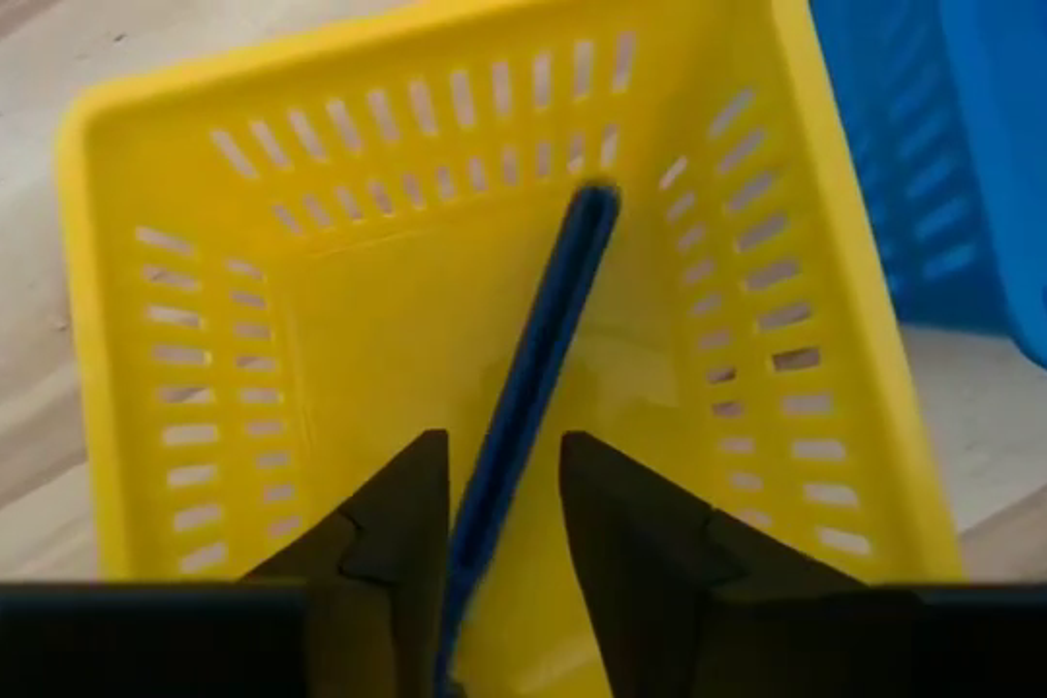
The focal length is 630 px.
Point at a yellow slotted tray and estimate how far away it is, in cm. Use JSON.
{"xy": [194, 388], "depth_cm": 11.7}
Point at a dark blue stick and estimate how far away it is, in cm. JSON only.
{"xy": [528, 388], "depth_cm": 13.0}
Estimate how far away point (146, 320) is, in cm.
10.5
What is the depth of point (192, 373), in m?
0.114
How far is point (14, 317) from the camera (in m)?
0.158
